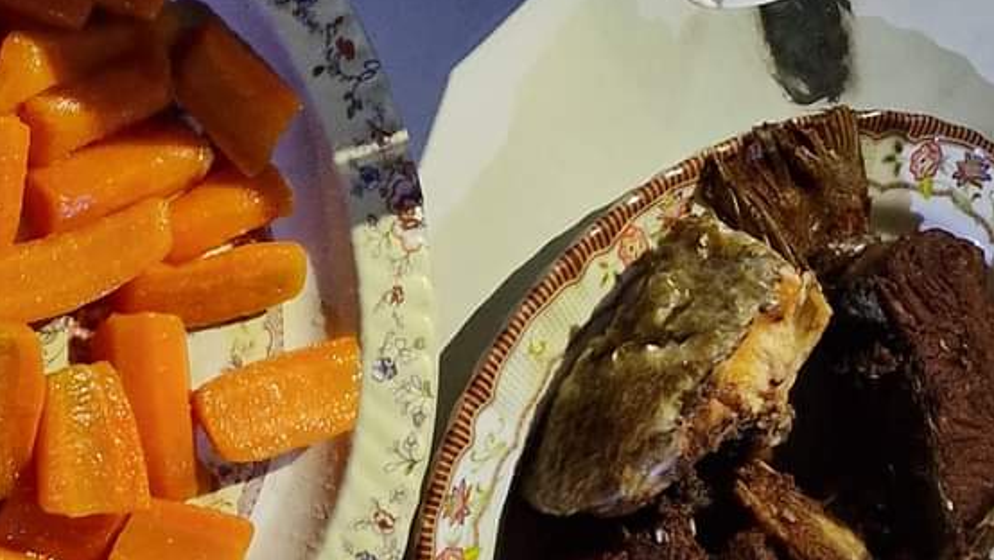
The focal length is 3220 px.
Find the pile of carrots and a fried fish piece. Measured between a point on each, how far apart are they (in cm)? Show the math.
Pile of carrots: pixel (56, 223), depth ≈ 100.2 cm
Fried fish piece: pixel (673, 370), depth ≈ 105.4 cm
Offset across the image ≈ 20.3 cm
Depth offset = 105.4 - 100.2 = 5.2 cm
Total distance = √(offset across the image² + depth offset²) = √(20.3² + 5.2²) = 21.0 cm
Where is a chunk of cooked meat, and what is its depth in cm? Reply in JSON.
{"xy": [912, 402], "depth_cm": 110.8}
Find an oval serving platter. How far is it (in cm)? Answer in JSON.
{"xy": [348, 295], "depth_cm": 105.2}
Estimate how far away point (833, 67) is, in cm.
117.2
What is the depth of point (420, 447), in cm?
105.5
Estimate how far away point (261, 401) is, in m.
1.025
